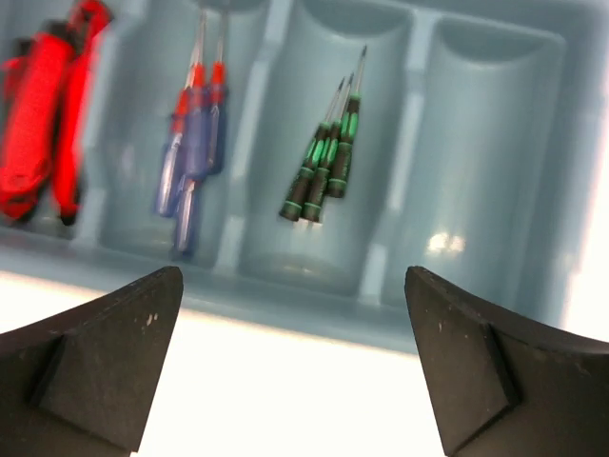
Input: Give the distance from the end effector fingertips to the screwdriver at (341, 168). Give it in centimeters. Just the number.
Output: 20
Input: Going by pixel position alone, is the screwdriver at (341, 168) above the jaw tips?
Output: yes
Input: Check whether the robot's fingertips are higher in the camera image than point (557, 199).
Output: no
